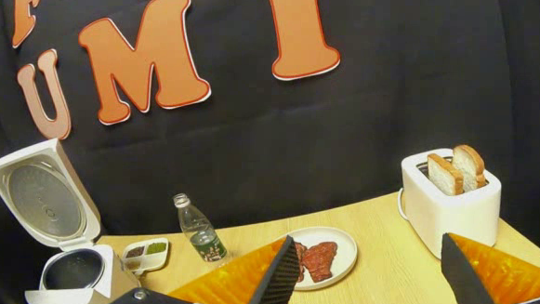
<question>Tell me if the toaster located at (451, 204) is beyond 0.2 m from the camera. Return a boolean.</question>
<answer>true</answer>
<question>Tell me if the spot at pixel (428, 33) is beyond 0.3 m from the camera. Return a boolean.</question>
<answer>true</answer>
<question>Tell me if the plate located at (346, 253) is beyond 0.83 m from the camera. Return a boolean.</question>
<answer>false</answer>
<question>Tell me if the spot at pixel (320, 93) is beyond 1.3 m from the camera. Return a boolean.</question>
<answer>false</answer>
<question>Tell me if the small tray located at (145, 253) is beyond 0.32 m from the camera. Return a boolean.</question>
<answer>true</answer>
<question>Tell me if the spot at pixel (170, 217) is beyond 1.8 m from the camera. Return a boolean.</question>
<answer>false</answer>
